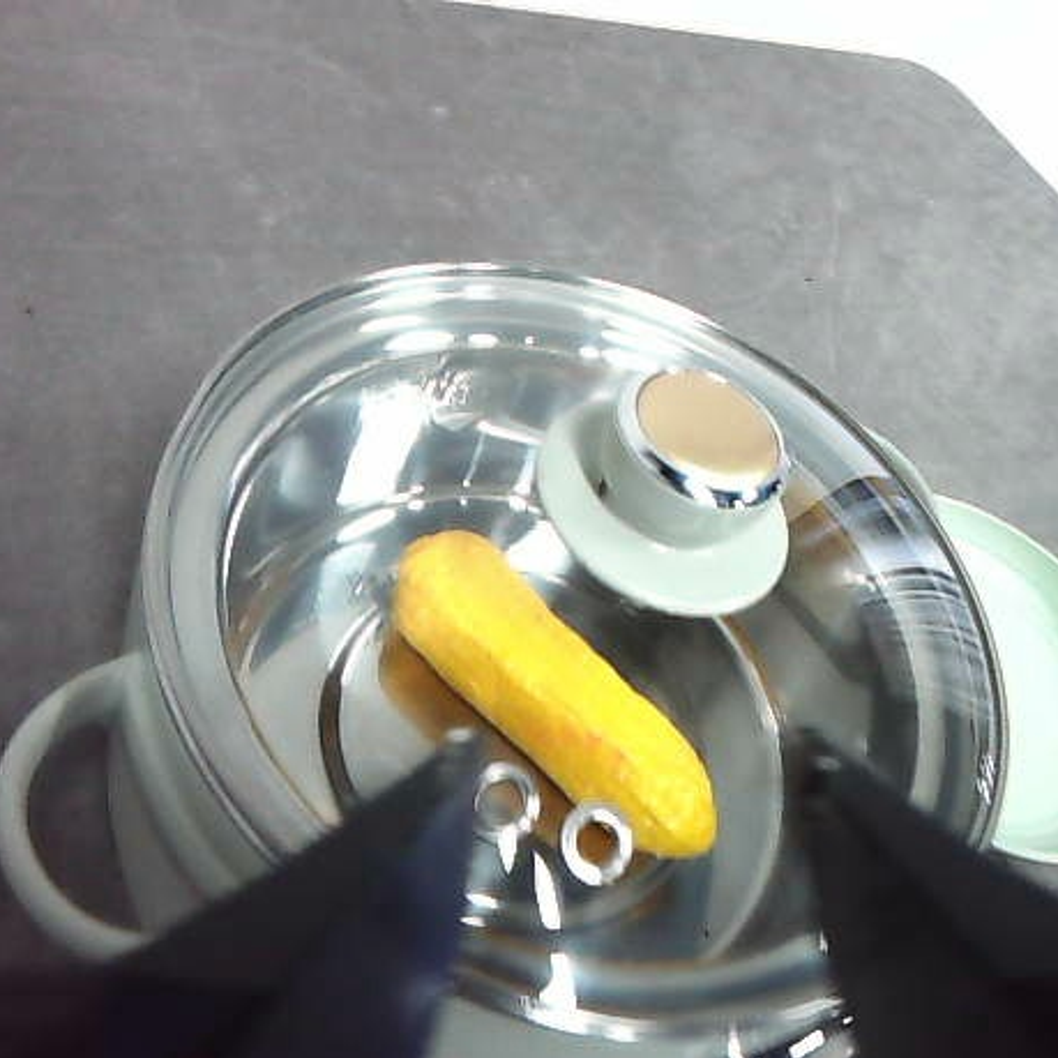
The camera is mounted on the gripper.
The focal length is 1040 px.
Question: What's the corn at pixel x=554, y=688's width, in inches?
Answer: 1.5 inches

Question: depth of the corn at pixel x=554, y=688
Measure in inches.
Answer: The depth is 12.8 inches.

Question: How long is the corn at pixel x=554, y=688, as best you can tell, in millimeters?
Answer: That's around 134 millimeters.

